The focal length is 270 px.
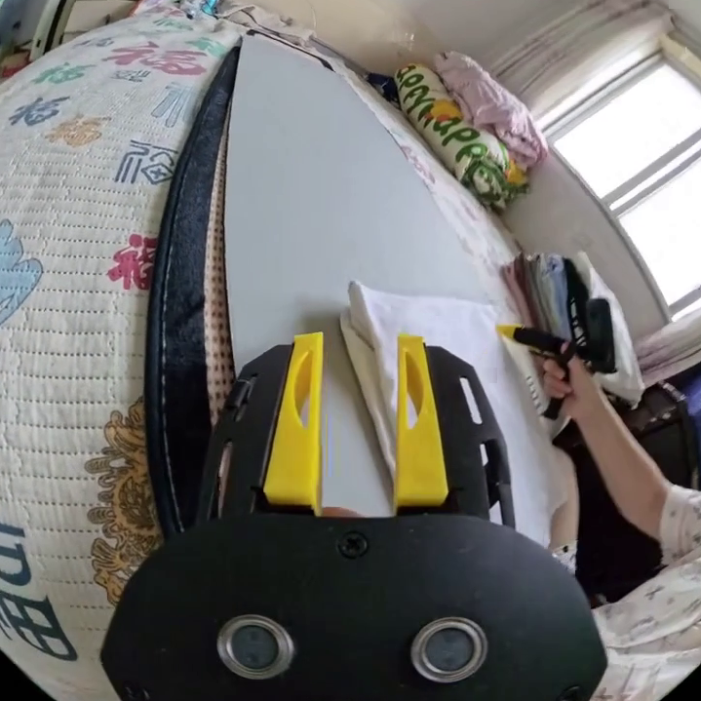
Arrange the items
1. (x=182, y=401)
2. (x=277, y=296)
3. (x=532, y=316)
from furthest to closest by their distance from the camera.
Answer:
1. (x=532, y=316)
2. (x=277, y=296)
3. (x=182, y=401)

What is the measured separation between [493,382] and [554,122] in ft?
12.693

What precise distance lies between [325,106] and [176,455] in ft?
4.072

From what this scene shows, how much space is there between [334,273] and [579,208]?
2972 mm

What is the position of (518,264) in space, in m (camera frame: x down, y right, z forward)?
(-0.453, 0.908, 1.272)

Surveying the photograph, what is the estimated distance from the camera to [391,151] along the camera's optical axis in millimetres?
981

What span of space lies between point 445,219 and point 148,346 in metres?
1.047

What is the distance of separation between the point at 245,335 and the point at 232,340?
0.018m

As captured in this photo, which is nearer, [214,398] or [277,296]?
[214,398]

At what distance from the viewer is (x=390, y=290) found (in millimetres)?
520

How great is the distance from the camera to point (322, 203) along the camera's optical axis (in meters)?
0.516

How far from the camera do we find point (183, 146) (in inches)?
14.73

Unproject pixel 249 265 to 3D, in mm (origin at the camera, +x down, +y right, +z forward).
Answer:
(-116, -142, 357)

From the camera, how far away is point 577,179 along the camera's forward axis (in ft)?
5.960

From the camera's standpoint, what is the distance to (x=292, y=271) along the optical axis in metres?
0.398

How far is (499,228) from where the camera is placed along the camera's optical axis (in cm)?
218.3

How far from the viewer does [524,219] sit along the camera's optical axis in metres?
2.383

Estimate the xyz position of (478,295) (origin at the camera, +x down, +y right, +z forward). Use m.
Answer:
(-0.170, 0.408, 0.807)

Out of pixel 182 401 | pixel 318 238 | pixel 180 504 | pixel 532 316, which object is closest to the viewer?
pixel 180 504

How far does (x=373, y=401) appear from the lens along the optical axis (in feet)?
1.230

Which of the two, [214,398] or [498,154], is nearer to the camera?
[214,398]

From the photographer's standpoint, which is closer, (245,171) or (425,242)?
(245,171)

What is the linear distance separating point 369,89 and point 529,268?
93.90 inches
